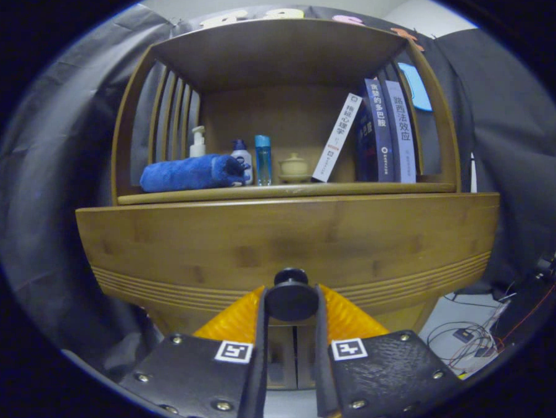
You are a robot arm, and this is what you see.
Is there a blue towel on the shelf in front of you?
Yes, a rolled one

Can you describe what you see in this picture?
My gripper is in front of a wooden shelf unit holding a rolled blue towel, some bottles, a small lidded pot and several books, with dark fabric hanging around it.

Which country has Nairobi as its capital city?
Kenya

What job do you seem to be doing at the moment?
Pulling the round dark knob on the wooden furniture, it seems

What is the direct line distance between the point at (x=218, y=243) and the point at (x=287, y=242)?
69mm

what depth is the small pale lidded pot at (x=294, y=167) at
470mm

